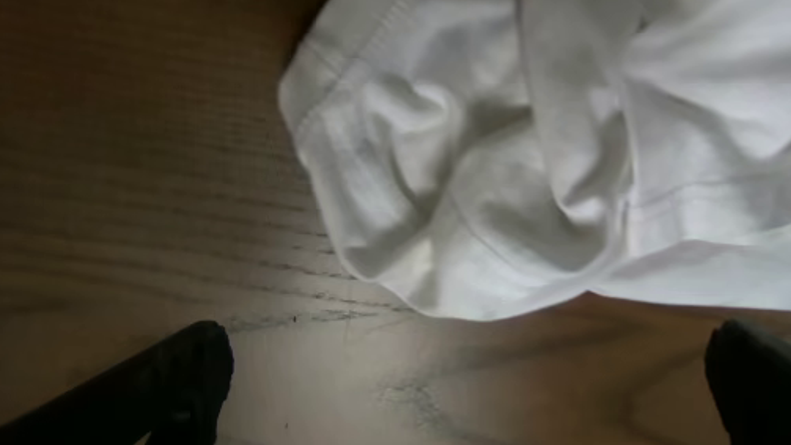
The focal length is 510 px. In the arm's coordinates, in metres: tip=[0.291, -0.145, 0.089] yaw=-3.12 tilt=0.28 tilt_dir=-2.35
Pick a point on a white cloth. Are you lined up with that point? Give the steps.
White cloth: at (626, 91)
Spot straight below the gripper: (413, 188)
Offset right in the image ≈ 0.078 m
Offset up in the image ≈ 0.036 m
Image right, in the arm's axes = (cos(yaw), sin(yaw)) = (cos(-3.12), sin(-3.12)) = (-1.000, -0.022)
Image up, in the arm's axes = (-sin(yaw), cos(yaw)) = (0.022, -1.000)
Move = offset right × image right + offset up × image up = 0.078 × (-1.000, -0.022) + 0.036 × (0.022, -1.000) = (-0.077, -0.038) m
Target = tip + move = (0.291, -0.145) + (-0.077, -0.038) = (0.214, -0.183) m
Distance to move = √((-0.077)² + (-0.038)²) = 0.086 m
Lined up (within 0.02 m)? 0.086 ≥ 0.02, so no
